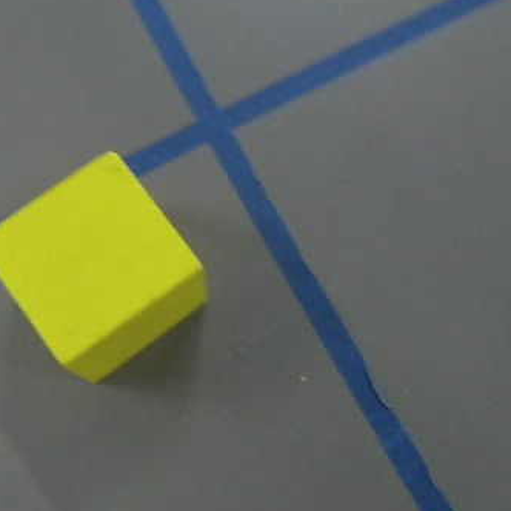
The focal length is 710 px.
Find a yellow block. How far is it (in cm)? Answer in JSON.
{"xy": [94, 263], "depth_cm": 21.6}
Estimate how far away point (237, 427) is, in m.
0.255
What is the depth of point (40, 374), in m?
0.259
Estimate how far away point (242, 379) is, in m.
0.258
